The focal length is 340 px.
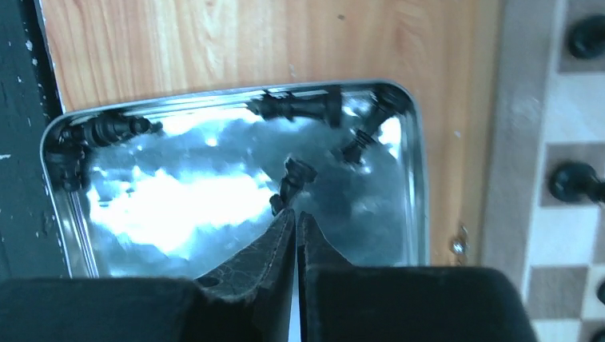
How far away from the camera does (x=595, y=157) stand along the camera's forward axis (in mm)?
154

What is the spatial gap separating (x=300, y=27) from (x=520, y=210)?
13.7 centimetres

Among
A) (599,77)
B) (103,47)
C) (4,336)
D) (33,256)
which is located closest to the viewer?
(4,336)

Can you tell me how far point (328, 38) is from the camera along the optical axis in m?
0.168

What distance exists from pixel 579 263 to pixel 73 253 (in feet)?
0.870

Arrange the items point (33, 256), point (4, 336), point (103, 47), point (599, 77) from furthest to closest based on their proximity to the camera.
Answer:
point (33, 256)
point (103, 47)
point (599, 77)
point (4, 336)

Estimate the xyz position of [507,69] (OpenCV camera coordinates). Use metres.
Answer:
(0.089, -0.044, 0.147)

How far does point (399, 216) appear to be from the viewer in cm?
18.3

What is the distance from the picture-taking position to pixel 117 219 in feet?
0.608

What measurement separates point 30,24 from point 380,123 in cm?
17.4

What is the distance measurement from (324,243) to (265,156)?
8.2cm

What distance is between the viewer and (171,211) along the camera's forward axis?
0.184m

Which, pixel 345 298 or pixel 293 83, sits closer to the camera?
pixel 345 298

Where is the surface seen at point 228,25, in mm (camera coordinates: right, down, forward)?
(-36, -70, 167)

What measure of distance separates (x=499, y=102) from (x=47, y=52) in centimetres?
21.5

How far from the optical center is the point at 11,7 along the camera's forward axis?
0.541 ft

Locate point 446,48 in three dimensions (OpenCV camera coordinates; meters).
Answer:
(0.071, -0.061, 0.169)

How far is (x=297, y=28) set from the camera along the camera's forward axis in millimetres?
167

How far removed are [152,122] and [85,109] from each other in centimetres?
3.0

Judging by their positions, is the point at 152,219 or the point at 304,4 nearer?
the point at 304,4

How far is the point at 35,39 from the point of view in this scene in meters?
0.169

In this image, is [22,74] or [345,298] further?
[22,74]

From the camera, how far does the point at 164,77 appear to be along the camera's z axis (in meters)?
0.172
